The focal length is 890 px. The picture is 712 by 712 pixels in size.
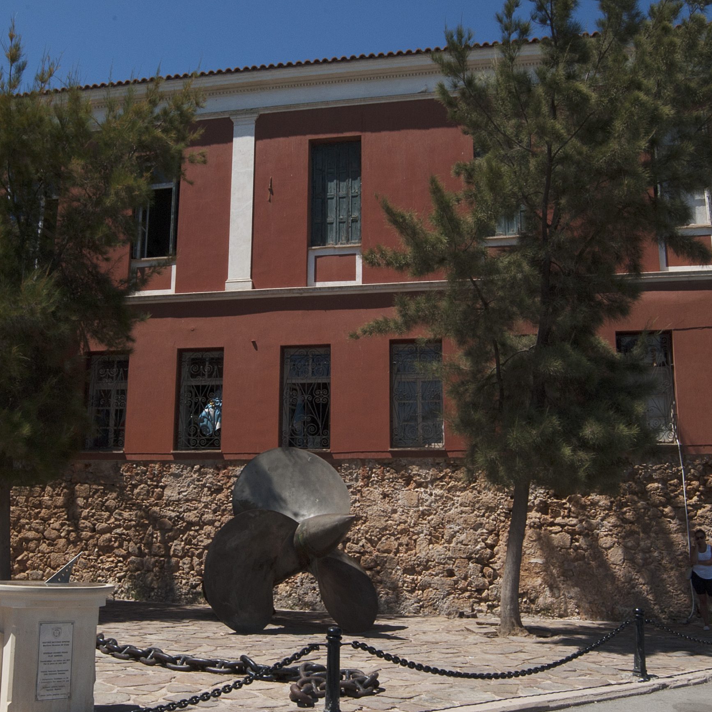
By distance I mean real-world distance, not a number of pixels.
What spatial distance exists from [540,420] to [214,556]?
13.3 feet

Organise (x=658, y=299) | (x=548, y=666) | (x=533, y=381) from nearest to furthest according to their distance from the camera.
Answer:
(x=548, y=666) → (x=533, y=381) → (x=658, y=299)

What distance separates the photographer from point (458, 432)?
10974mm

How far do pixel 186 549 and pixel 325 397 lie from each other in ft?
10.1

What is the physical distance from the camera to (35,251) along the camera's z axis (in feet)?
40.0

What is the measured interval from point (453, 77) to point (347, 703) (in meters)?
7.86

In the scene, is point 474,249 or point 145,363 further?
point 145,363

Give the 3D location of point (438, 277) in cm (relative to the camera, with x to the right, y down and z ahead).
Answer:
(120, -115, 1310)

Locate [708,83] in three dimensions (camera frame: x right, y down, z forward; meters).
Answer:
(4.08, -3.16, 10.52)

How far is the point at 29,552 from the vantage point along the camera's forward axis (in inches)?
549

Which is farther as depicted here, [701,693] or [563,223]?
[563,223]

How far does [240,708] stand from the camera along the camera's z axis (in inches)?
255

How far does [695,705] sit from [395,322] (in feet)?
17.7

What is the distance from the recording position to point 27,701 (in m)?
5.52

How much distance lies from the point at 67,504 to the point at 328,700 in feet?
29.2

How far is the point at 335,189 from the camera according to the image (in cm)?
1400

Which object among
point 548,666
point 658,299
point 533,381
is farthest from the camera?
point 658,299

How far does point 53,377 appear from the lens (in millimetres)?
11983

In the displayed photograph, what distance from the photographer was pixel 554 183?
1070cm

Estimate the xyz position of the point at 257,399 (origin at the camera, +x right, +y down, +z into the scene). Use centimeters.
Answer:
(-149, 66, 1328)

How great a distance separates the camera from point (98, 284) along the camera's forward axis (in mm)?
12500

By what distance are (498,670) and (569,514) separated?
441 cm

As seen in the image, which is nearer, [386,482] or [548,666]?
[548,666]
